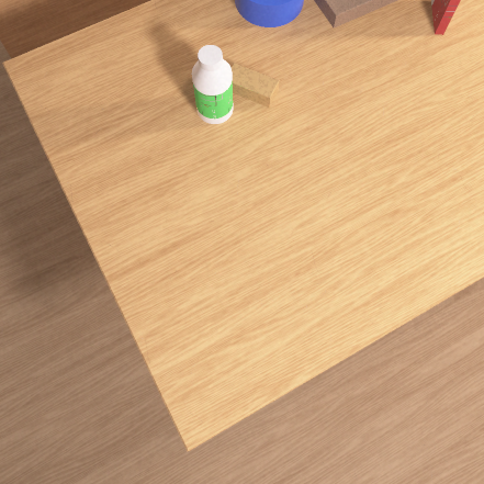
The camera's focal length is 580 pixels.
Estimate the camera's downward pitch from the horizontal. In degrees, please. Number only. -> 72
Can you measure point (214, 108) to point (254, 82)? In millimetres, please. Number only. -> 75
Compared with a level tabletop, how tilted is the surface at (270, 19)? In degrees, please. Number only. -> 90
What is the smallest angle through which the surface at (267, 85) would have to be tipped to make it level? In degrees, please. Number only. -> 0
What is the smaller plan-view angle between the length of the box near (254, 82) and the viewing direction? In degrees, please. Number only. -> 64
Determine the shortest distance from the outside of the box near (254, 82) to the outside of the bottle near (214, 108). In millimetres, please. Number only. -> 7
